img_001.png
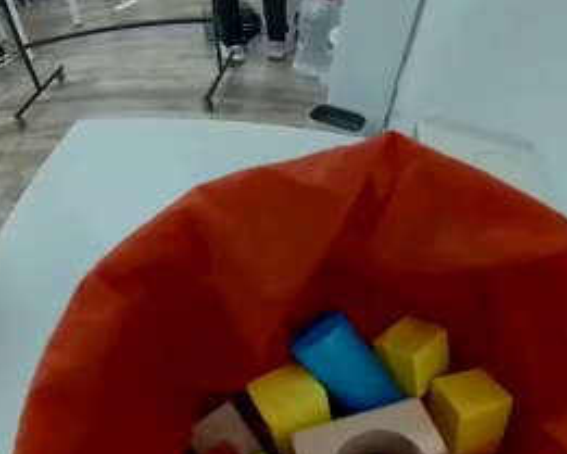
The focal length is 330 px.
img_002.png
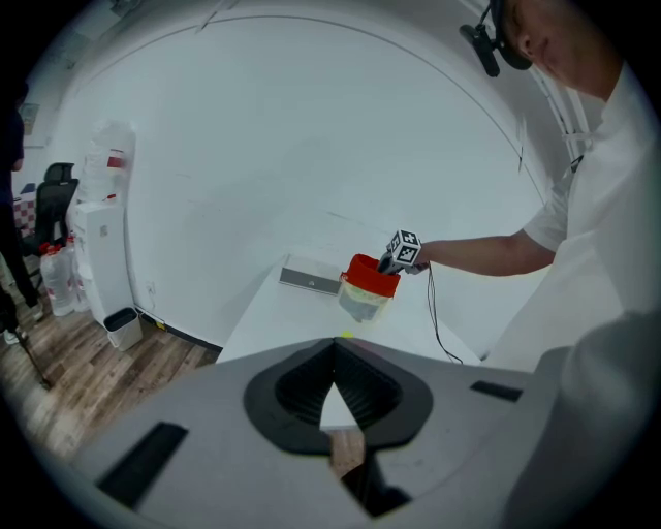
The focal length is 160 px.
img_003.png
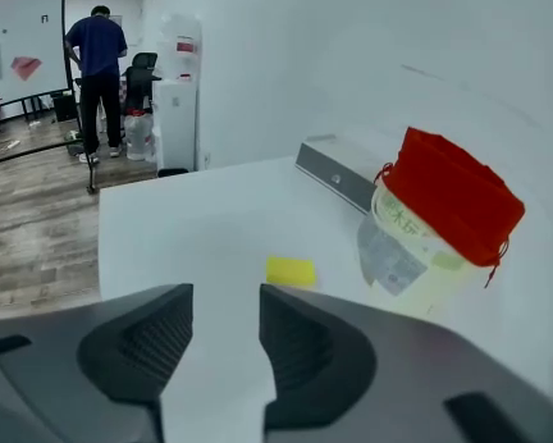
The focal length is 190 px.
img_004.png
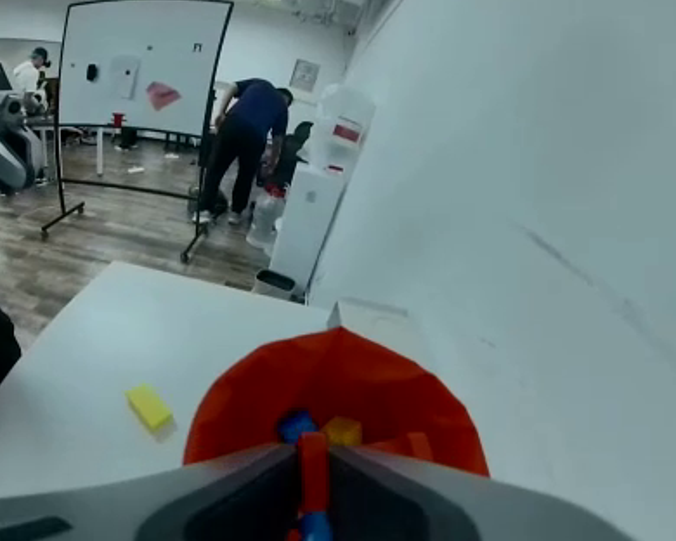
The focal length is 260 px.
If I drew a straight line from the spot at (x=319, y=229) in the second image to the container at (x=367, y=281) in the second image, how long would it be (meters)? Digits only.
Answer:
0.32
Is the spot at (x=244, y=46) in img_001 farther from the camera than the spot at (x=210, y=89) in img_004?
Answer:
Yep.
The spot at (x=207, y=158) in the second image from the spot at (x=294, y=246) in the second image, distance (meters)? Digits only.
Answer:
0.58
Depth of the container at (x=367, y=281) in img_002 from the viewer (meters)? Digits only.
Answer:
0.46
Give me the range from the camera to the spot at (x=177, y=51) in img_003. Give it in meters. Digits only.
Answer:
0.82
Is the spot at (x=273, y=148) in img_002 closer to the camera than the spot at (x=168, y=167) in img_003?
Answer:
Yep.
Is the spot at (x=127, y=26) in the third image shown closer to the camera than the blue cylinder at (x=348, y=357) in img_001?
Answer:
Nope.
